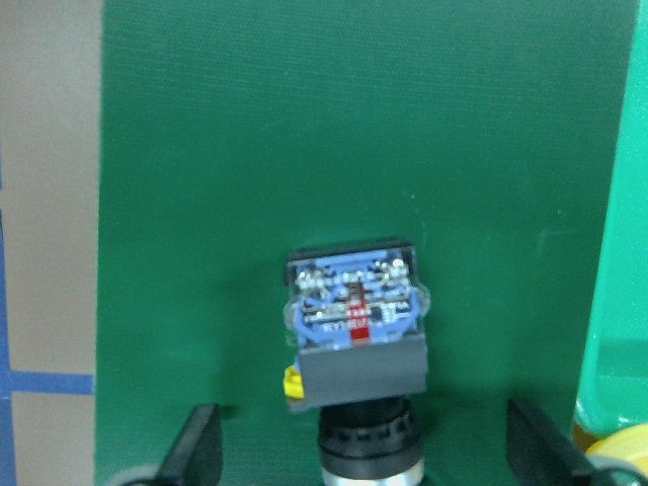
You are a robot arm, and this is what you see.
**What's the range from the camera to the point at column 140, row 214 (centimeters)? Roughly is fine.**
14 centimeters.

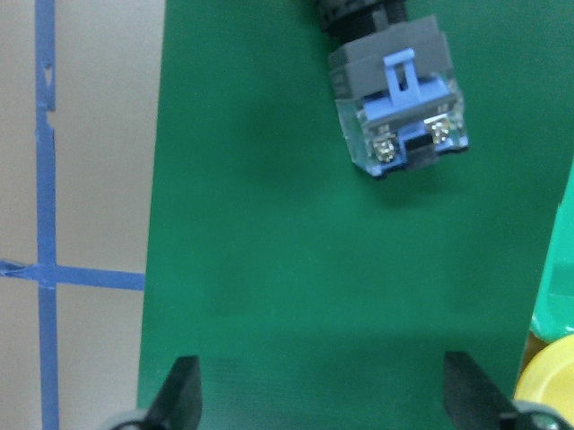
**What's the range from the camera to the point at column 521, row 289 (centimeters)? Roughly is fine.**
16 centimeters.

